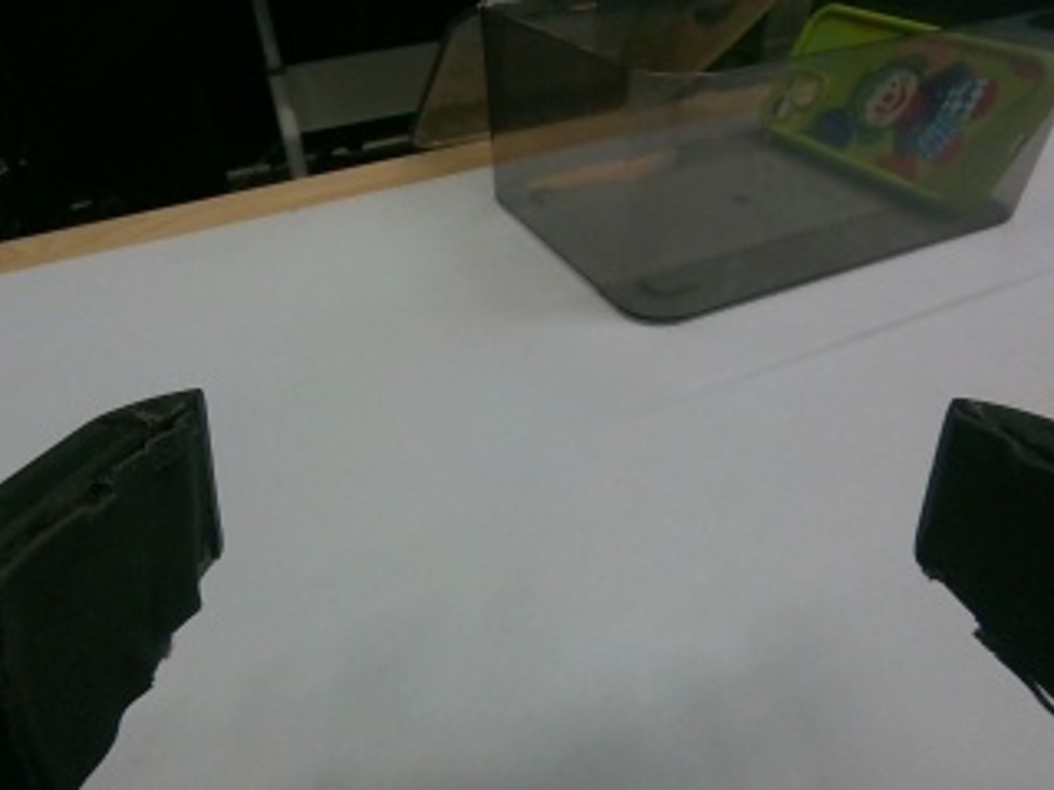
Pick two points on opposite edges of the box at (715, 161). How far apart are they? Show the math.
Physical size ≈ 25.1 cm
Edge pixels: (495, 161), (1035, 161)
Apparent size = 1035 - 495 = 540 px
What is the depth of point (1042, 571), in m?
0.071
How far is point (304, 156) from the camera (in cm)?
159.5
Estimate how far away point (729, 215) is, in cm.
26.7
